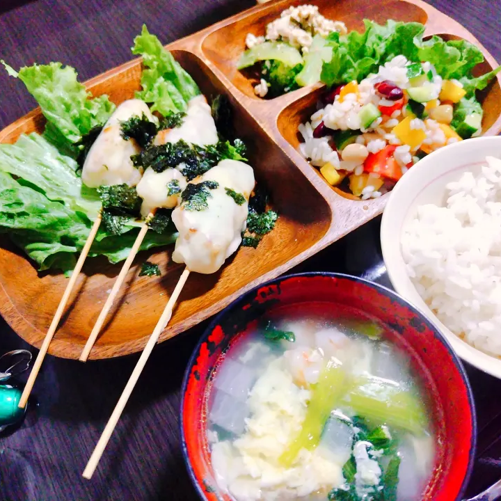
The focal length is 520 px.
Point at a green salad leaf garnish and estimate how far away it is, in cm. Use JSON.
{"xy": [64, 99], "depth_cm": 32.1}
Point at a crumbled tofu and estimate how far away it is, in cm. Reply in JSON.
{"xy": [302, 26], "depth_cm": 36.4}
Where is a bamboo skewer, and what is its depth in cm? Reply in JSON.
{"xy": [135, 376], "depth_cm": 24.2}
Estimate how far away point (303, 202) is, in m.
0.313
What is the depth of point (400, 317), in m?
0.233
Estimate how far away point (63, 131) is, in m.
0.320
